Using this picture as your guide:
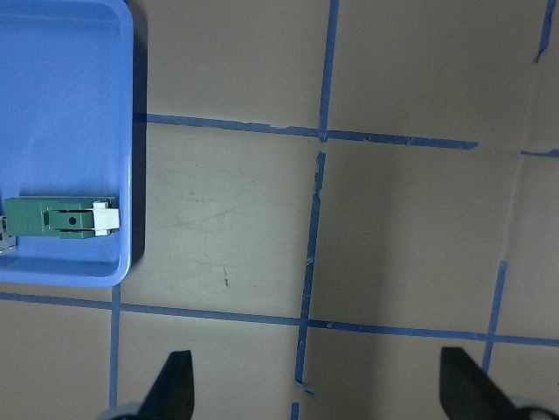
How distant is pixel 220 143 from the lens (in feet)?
1.587

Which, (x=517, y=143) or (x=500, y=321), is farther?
(x=500, y=321)

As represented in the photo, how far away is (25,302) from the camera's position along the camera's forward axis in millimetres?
518

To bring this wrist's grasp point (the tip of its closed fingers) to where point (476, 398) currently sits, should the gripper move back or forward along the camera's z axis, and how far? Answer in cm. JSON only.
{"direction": "back", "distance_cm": 4.3}

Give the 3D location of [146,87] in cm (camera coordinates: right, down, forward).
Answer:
(-15.8, -14.5, 47.4)

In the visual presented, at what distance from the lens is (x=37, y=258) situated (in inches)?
19.89

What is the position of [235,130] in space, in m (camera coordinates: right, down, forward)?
(-0.055, -0.096, 0.481)

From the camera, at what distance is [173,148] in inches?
19.10

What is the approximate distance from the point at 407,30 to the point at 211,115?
24.5 cm

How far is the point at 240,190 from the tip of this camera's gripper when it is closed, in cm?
34.8

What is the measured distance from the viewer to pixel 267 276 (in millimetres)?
510

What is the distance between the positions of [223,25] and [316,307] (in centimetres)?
35.6

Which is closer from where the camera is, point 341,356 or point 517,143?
point 517,143

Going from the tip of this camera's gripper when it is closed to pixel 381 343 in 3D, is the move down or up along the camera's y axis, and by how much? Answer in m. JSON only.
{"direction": "down", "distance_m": 0.113}

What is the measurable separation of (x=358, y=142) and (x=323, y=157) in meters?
0.045

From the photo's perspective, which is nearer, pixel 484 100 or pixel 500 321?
pixel 484 100

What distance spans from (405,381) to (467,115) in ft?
1.132

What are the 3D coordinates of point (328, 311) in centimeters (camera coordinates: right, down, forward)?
(6.0, 12.7, 51.7)

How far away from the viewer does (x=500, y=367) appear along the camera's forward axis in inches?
20.78

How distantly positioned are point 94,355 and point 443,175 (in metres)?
0.498

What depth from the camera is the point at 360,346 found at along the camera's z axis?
1.721 ft

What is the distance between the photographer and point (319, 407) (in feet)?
1.768

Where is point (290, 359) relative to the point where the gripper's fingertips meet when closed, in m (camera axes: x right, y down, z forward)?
(-0.001, 0.135, 0.368)

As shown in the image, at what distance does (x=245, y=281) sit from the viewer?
512mm

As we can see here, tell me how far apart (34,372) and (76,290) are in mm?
132
